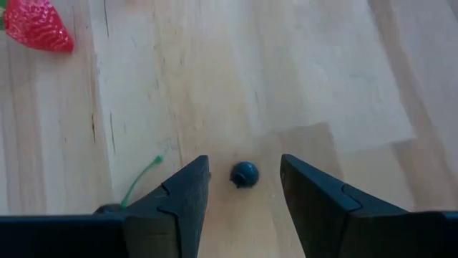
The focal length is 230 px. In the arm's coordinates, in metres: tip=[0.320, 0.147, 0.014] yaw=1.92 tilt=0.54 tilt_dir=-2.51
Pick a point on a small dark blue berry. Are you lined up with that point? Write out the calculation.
Small dark blue berry: at (245, 173)
Where the gripper would land: (252, 168)
Error right in the picture ~ -0.004 m
Error up in the picture ~ -0.002 m
Picture right, in the arm's axes = (cos(yaw), sin(yaw)) = (cos(1.92), sin(1.92)) = (-0.342, 0.940)
Picture up, in the arm's axes = (-sin(yaw), cos(yaw)) = (-0.940, -0.342)
Move = error right * picture right + error up * picture up = -0.004 * (-0.342, 0.940) + (-0.002) * (-0.940, -0.342) = (0.003, -0.003) m
New position = tip + move = (0.320, 0.147) + (0.003, -0.003) = (0.323, 0.144) m
Length of the move = sqrt(0.003**2 + (-0.003)**2) = 0.004 m
Lined up (within 0.02 m)? 0.004 < 0.02, so yes
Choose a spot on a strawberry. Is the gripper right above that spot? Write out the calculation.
Strawberry: at (33, 24)
Where the gripper would land: (252, 168)
Error right in the picture ~ -0.125 m
Error up in the picture ~ 0.083 m
Picture right, in the arm's axes = (cos(yaw), sin(yaw)) = (cos(1.92), sin(1.92)) = (-0.342, 0.940)
Picture up, in the arm's axes = (-sin(yaw), cos(yaw)) = (-0.940, -0.342)
Move = error right * picture right + error up * picture up = -0.125 * (-0.342, 0.940) + 0.083 * (-0.940, -0.342) = (-0.035, -0.146) m
New position = tip + move = (0.320, 0.147) + (-0.035, -0.146) = (0.285, 0.001) m
Length of the move = sqrt((-0.035)**2 + (-0.146)**2) = 0.150 m
Lined up (within 0.02 m)? 0.150 >= 0.02, so no
